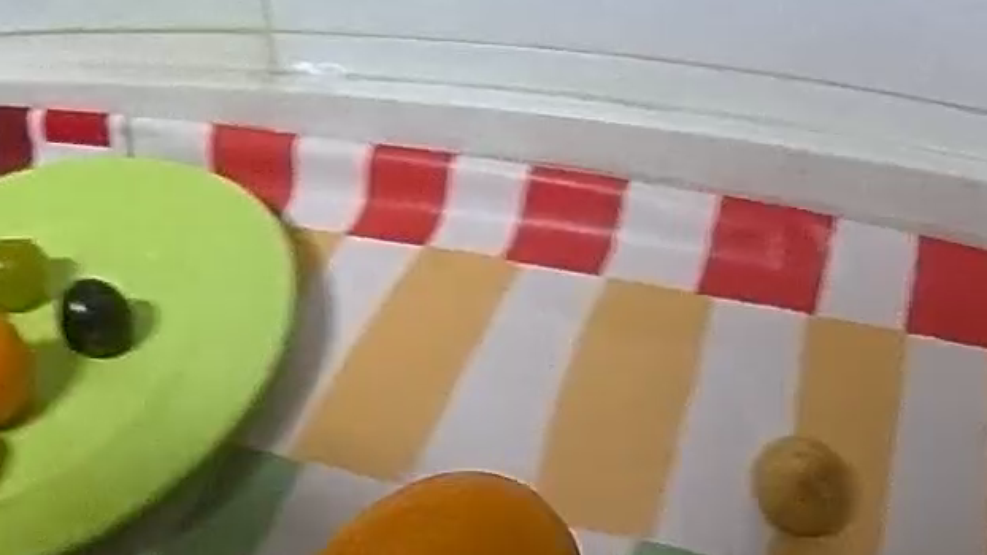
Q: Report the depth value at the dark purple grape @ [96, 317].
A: From the viewpoint of this photo, the dark purple grape @ [96, 317] is 31.2 centimeters away.
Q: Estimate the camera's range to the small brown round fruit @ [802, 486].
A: The camera sees the small brown round fruit @ [802, 486] at a depth of 23.9 centimeters.
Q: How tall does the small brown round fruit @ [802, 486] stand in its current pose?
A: As it sits, the small brown round fruit @ [802, 486] is 2.3 centimeters tall.
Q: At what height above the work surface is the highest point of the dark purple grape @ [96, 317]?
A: The top of the dark purple grape @ [96, 317] is 2.7 centimeters above the work surface.
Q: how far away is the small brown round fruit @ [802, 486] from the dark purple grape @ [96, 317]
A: As the crow flies, the dark purple grape @ [96, 317] to the small brown round fruit @ [802, 486] is 22.5 centimeters.
